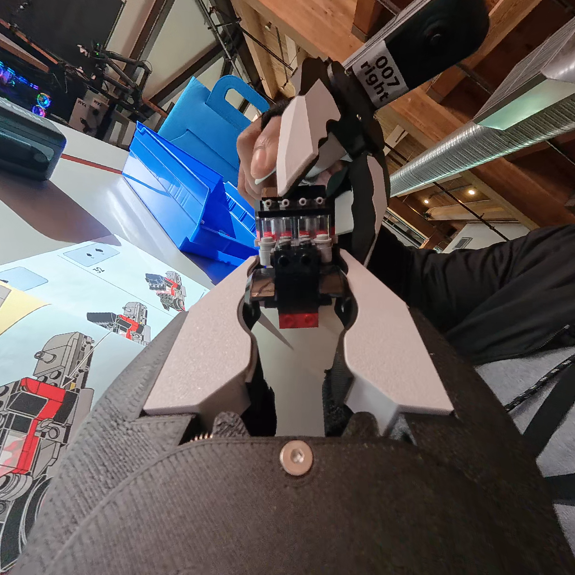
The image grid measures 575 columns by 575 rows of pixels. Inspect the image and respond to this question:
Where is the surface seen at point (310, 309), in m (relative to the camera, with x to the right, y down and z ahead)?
(0.009, 0.009, 0.108)

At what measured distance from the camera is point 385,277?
388mm

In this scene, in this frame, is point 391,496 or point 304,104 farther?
point 304,104

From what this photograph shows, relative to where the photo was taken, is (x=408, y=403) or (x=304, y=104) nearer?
(x=408, y=403)

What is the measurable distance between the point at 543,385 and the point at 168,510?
31.7 centimetres

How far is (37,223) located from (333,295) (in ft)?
0.953

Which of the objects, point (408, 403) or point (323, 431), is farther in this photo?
point (323, 431)

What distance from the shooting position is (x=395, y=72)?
0.186m

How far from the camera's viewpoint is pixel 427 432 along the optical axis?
5.8 cm

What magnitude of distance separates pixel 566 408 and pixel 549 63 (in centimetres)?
219.4

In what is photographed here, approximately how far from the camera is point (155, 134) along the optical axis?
51.0 centimetres

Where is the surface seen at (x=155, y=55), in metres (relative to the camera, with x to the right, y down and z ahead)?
(-2.186, -3.842, 4.330)

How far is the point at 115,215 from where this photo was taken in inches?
14.05

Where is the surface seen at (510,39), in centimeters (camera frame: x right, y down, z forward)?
(212.4, -235.5, 236.2)

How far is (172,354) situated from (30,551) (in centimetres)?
4.1

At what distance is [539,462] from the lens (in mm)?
209

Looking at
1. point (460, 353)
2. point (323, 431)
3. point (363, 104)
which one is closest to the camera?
point (363, 104)

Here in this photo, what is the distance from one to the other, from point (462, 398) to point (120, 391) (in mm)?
85

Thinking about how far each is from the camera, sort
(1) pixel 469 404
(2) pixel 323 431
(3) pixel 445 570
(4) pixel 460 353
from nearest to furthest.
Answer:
(3) pixel 445 570 → (1) pixel 469 404 → (2) pixel 323 431 → (4) pixel 460 353

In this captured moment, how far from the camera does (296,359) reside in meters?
0.340

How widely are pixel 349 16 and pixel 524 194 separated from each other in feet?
10.814

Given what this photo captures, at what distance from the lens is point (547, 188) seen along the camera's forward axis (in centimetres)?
343.3

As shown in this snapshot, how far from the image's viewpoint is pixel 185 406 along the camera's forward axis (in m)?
0.065
